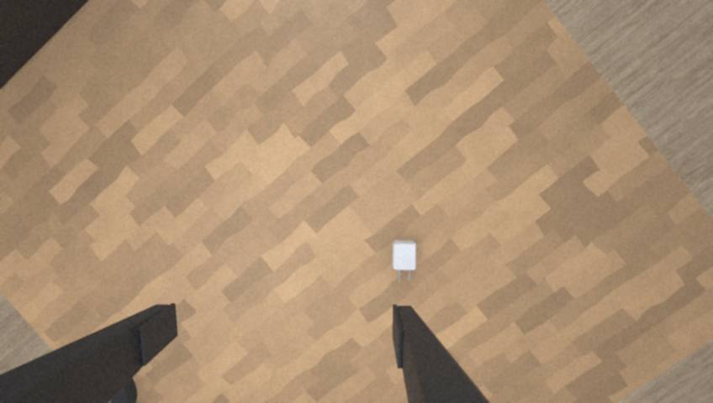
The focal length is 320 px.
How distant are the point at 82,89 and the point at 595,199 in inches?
26.36

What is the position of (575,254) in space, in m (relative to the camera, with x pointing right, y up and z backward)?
(0.276, -0.067, -0.398)

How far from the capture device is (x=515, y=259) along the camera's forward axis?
0.403 m

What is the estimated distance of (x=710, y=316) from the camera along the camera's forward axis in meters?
0.396

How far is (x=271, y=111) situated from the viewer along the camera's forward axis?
402mm

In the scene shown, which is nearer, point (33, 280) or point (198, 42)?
point (198, 42)

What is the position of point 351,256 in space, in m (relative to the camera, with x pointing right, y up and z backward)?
(-0.006, -0.072, -0.414)

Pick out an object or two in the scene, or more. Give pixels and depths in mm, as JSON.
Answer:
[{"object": "charger", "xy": [404, 256], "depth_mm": 389}]

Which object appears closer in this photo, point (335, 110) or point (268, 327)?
point (335, 110)

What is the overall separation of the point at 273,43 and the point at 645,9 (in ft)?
4.804

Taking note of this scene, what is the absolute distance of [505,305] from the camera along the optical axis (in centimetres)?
40.9

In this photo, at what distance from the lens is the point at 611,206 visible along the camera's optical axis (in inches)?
15.36

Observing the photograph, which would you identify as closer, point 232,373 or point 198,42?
point 198,42

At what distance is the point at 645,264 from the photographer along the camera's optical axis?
39.4cm

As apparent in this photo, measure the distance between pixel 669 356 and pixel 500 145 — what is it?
34.8 cm

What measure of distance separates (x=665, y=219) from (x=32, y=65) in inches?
32.64

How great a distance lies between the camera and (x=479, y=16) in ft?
1.239

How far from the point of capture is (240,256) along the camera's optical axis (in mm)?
422
